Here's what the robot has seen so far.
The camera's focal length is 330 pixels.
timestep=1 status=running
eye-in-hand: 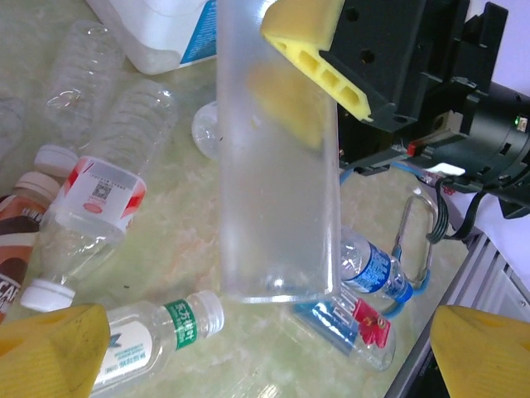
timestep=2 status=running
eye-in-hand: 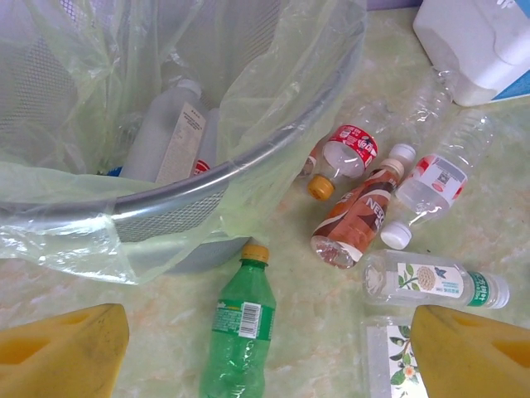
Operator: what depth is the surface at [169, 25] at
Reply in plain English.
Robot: From the viewpoint of this photo, the surface at [169, 25] is 29.4 cm away.
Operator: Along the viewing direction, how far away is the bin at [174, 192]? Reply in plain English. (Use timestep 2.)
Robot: The distance between the lens and the bin at [174, 192] is 11.4 cm.
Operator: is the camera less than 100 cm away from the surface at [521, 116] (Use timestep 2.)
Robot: Yes
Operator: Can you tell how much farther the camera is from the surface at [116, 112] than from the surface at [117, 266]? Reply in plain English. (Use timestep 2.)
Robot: Compared with the surface at [117, 266], the surface at [116, 112] is farther from the lens by 23.3 cm.
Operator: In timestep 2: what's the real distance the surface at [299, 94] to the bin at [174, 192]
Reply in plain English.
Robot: The surface at [299, 94] and the bin at [174, 192] sit about 6.7 cm from each other.
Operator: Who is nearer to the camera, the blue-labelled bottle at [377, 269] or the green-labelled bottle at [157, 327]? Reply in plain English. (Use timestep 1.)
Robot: Looking at the blue-labelled bottle at [377, 269] and the green-labelled bottle at [157, 327], what sits nearer the lens is the green-labelled bottle.
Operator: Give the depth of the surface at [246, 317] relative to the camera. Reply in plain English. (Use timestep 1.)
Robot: In camera coordinates, the surface at [246, 317] has a depth of 34.4 cm.
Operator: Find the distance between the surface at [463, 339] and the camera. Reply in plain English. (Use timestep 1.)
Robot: Relative to the camera, the surface at [463, 339] sits at a depth of 7.9 cm.
